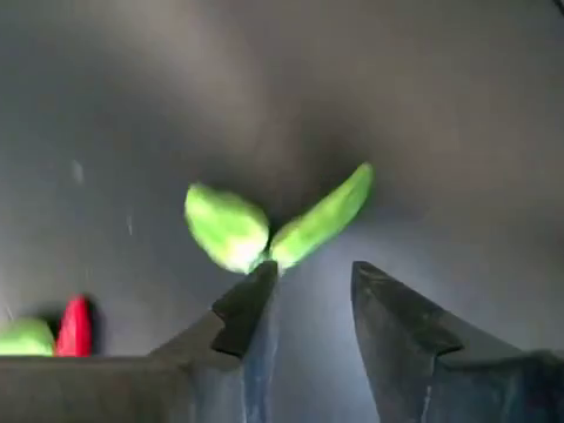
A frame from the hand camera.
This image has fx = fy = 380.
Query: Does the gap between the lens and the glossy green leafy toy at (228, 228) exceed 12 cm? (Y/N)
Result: Y
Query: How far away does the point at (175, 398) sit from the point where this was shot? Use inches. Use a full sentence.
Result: The point at (175, 398) is at a depth of 1.4 in.
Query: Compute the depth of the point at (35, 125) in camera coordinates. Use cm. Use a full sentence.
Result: The camera is separated from the point at (35, 125) by 17.0 cm.
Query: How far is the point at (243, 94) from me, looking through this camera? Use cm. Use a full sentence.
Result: In camera coordinates, the point at (243, 94) has a depth of 16.2 cm.
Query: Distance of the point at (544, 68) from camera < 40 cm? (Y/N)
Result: Y
